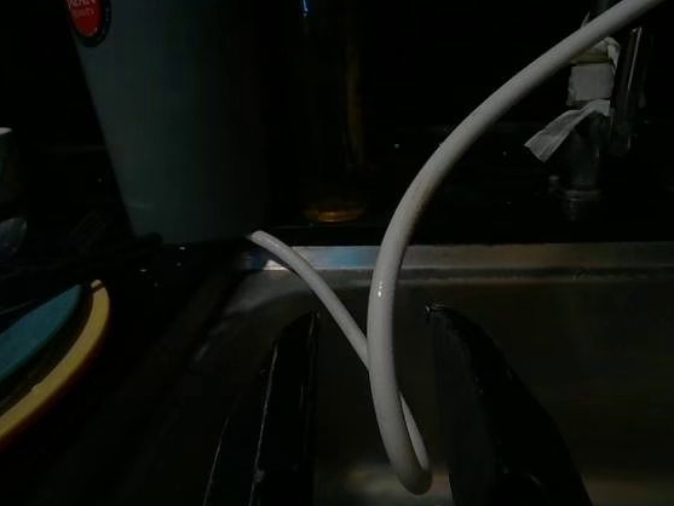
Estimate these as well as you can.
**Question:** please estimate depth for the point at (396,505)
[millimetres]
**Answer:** about 375 millimeters

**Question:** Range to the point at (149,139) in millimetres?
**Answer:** about 313 millimeters

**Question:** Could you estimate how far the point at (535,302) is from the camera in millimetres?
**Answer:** about 341 millimeters

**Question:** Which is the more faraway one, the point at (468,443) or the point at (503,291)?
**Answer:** the point at (503,291)

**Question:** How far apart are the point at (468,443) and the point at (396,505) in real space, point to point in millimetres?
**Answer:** about 341 millimeters

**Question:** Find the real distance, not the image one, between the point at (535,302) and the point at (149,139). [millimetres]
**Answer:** about 282 millimeters

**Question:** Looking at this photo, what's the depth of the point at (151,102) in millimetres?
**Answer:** about 301 millimeters

